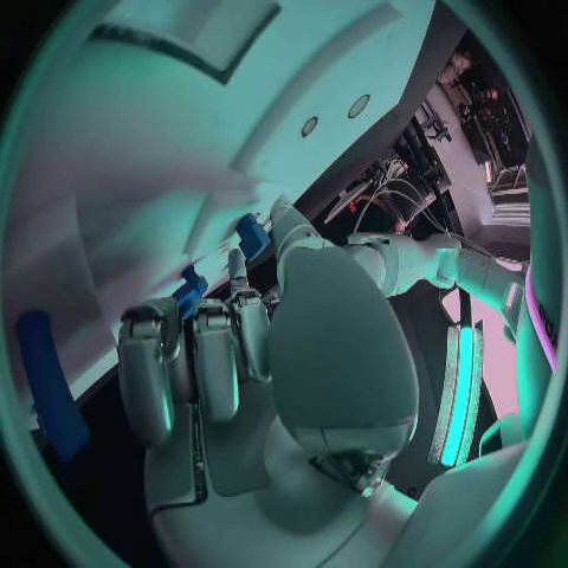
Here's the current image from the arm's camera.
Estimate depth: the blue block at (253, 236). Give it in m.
Roughly 0.122m from the viewpoint.
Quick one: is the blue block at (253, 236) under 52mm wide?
yep
